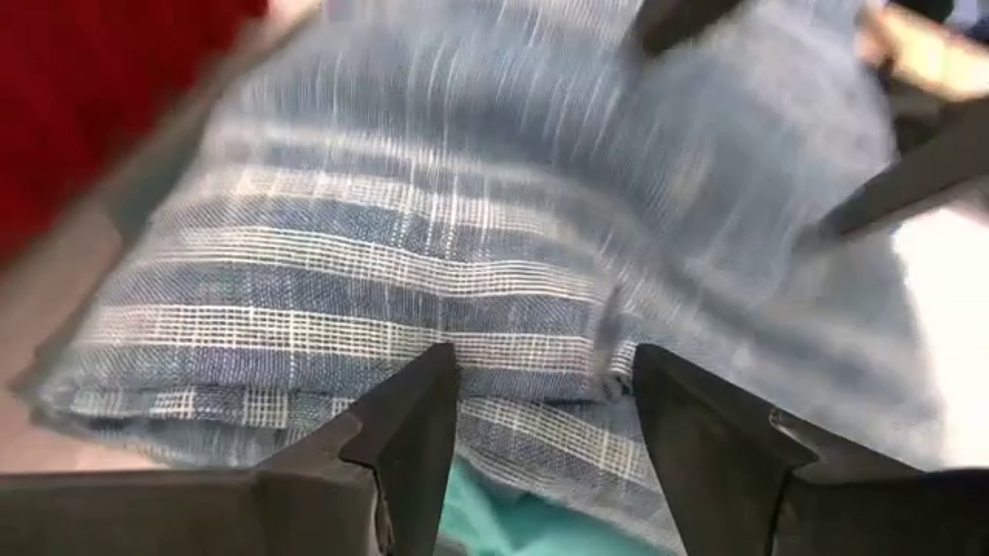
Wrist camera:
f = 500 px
1. Check whether the end effector's approach axis comes within 1 cm of the fabric at (533, 201).
[A] No [B] Yes
[A]
2. Moving forward 2 cm along where it's aimed, does the hand stay short of the fabric at (533, 201)?
[A] No [B] Yes
[B]
